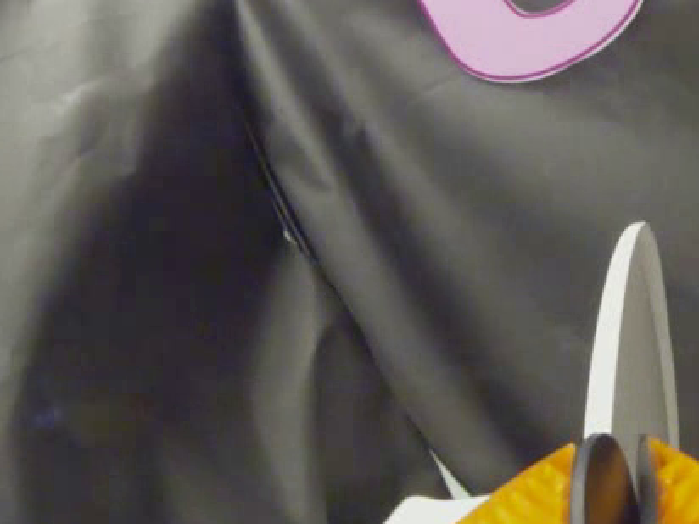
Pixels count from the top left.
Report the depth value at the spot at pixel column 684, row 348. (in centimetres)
It's 56.6 cm away.
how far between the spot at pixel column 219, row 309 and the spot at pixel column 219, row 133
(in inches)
I'd say 9.6 in.
